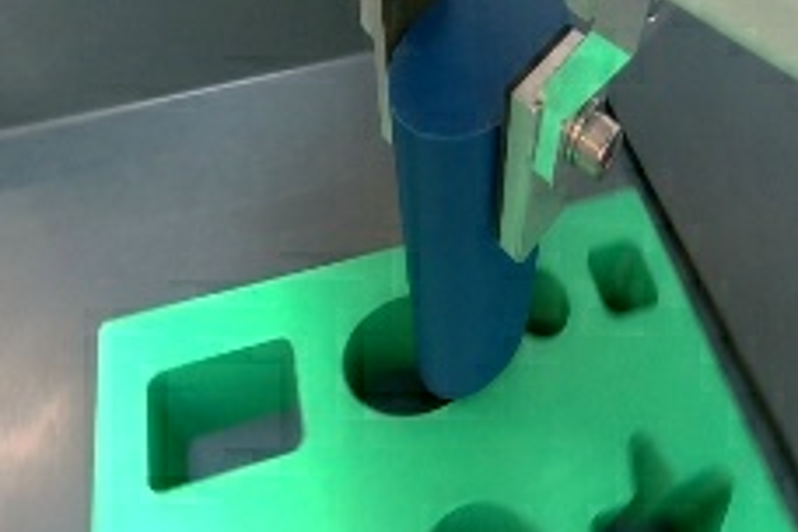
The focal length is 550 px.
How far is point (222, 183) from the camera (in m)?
0.294
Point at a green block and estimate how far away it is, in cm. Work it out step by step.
Position in the image: (614, 432)
Edge pixels: (96, 460), (761, 460)
Apparent size = 761 − 96 = 665 px
Real size ≈ 23.6 cm
Distance = focal length × real size ÷ apparent size = 550 × 23.6 ÷ 665 = 19.5 cm
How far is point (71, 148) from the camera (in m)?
0.295
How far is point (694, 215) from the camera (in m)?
0.295
